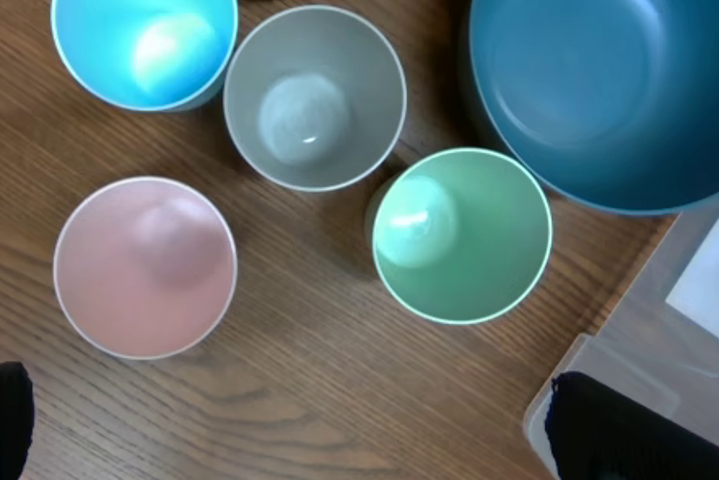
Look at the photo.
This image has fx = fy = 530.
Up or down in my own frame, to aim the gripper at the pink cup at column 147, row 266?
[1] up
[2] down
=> 2
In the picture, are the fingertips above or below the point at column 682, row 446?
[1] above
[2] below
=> 1
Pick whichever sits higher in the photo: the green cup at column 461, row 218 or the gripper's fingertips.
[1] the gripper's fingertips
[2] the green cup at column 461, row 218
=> 2
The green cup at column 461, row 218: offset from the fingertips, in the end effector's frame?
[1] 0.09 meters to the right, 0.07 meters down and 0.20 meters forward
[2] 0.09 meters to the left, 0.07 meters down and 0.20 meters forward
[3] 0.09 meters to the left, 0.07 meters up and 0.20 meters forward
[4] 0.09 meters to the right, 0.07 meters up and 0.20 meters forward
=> 1
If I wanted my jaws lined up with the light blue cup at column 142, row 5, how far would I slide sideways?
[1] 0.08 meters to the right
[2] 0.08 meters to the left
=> 2
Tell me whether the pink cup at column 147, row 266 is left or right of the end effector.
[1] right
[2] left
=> 2
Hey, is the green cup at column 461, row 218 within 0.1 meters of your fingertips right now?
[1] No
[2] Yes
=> 1
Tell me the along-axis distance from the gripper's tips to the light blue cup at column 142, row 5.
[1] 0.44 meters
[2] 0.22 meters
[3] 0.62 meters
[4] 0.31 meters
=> 2
